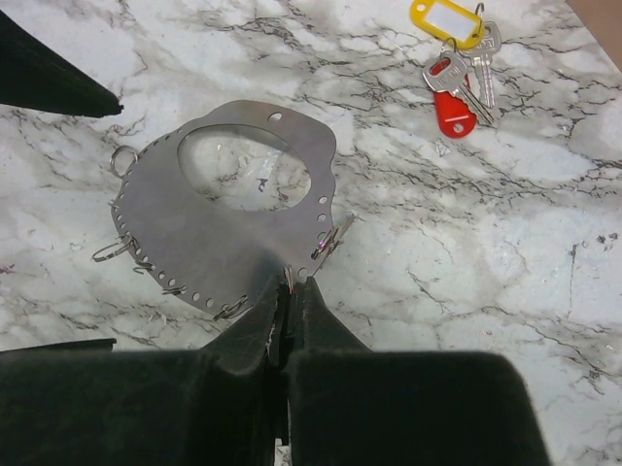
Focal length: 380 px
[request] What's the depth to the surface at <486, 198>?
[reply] Approximately 0.230 meters.
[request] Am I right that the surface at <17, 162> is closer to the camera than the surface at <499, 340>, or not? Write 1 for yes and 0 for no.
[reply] 0
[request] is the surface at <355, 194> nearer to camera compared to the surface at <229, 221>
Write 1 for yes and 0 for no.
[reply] 0
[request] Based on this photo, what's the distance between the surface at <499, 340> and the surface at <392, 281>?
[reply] Approximately 0.072 meters.
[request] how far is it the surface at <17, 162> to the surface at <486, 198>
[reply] Approximately 0.324 meters.
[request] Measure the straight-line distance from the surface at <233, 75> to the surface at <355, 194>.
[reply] Approximately 0.115 meters.
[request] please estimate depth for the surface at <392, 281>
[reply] Approximately 0.236 meters.
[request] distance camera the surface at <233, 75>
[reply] Approximately 0.254 meters.
